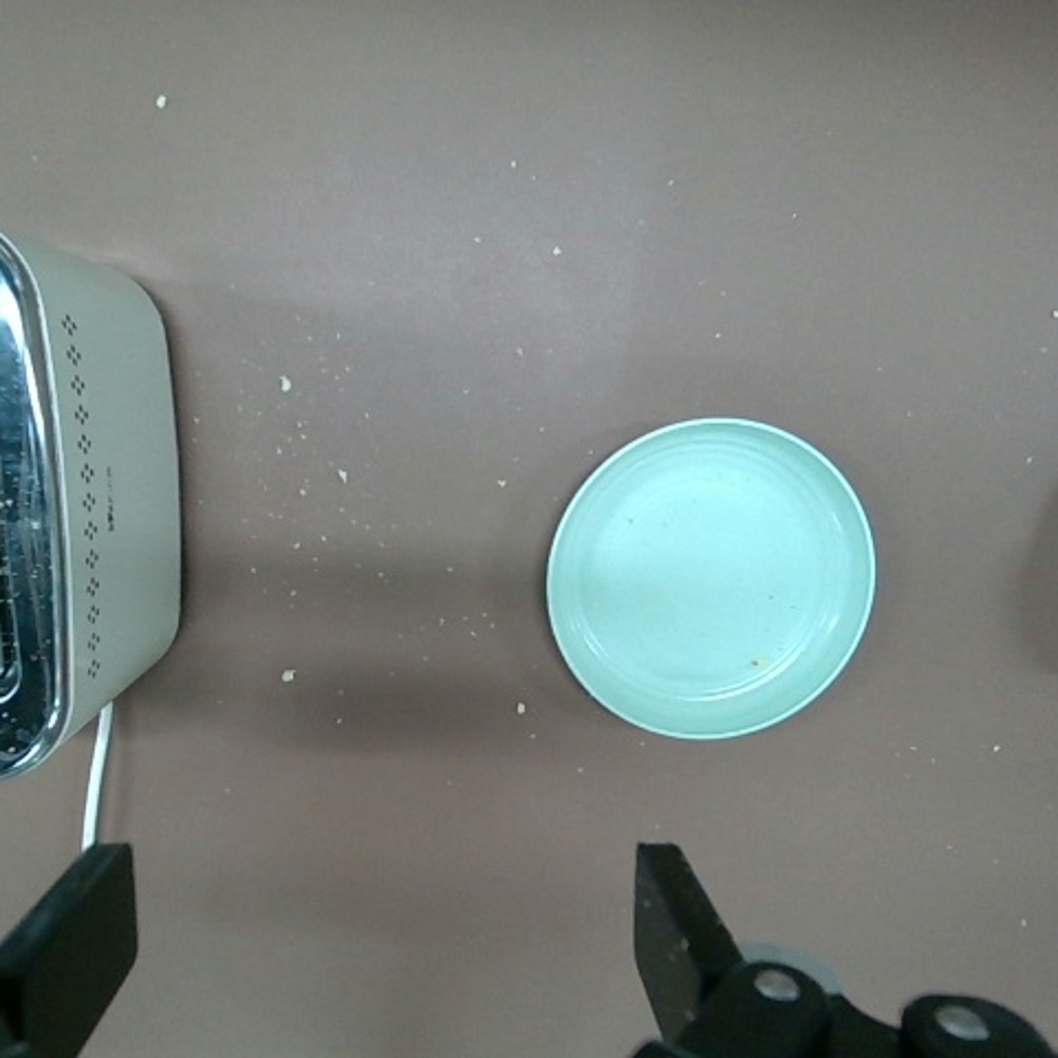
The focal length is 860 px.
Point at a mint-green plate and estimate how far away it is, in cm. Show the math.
Position in the image: (710, 567)
Opposite edges: (547, 578), (873, 578)
Size in the image = 873 - 547 = 326 px
Physical size: about 20.0 cm
Distance from the camera = focal length * physical size / size in the image = 860 * 20.0 / 326 = 52.8 cm
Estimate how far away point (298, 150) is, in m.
0.499
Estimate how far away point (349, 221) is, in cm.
50.6
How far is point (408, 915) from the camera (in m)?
0.579
